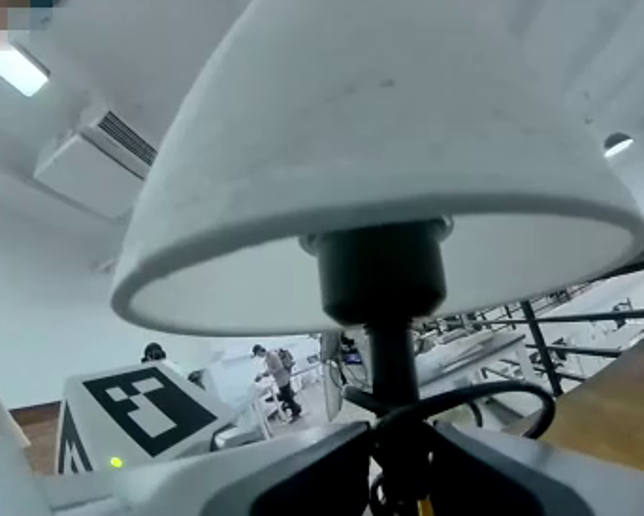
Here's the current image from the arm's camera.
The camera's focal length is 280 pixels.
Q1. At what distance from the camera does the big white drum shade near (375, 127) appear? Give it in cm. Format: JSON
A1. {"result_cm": 5.6}

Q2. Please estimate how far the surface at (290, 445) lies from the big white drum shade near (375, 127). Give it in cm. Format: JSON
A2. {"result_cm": 8.8}

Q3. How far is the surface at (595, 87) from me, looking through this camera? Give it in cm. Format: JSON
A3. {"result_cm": 281.3}

